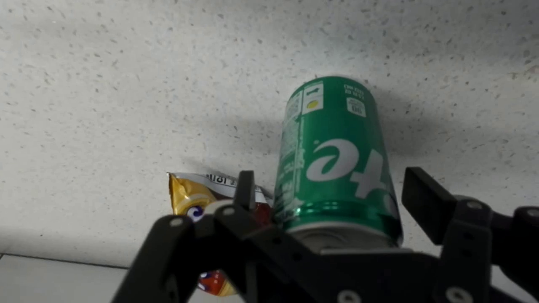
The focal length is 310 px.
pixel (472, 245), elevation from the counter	11.7 centimeters
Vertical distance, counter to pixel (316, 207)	9.1 centimeters
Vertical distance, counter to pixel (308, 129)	4.5 centimeters
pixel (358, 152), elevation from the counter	6.1 centimeters
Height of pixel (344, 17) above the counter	0.0 centimeters
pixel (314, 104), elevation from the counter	2.7 centimeters
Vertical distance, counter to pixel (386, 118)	0.0 centimeters
